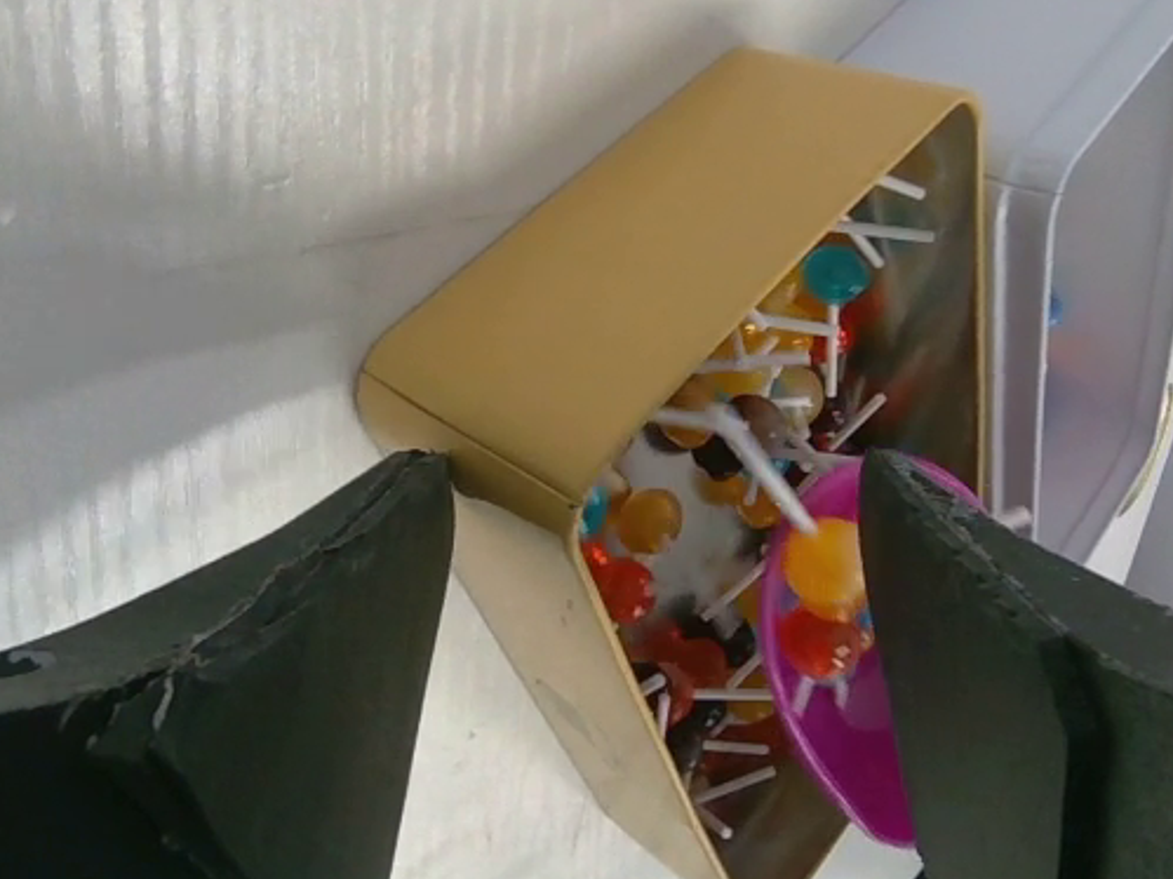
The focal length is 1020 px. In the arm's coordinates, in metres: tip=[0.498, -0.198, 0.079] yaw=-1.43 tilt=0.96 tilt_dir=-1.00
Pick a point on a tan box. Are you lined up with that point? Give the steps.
Tan box: at (520, 372)
Going straight down, the gripper lands at: (432, 366)
Error right in the image: about -0.005 m, after correcting for the viewing angle (in raw pixels, the point is right of the landing spot)
Error up in the image: about 0.012 m
Image right, in the arm's axes = (cos(yaw), sin(yaw)) = (cos(-1.43), sin(-1.43)) = (0.140, -0.990)
Image up, in the arm's axes = (-sin(yaw), cos(yaw)) = (0.990, 0.140)
Move = error right * image right + error up * image up = -0.005 * (0.140, -0.990) + 0.012 * (0.990, 0.140) = (0.011, 0.007) m
Target = tip + move = (0.498, -0.198) + (0.011, 0.007) = (0.509, -0.191) m
Length of the move = sqrt(0.011^2 + 0.007^2) = 0.013 m
Lined up (within 0.02 m)? 0.013 < 0.02, so yes
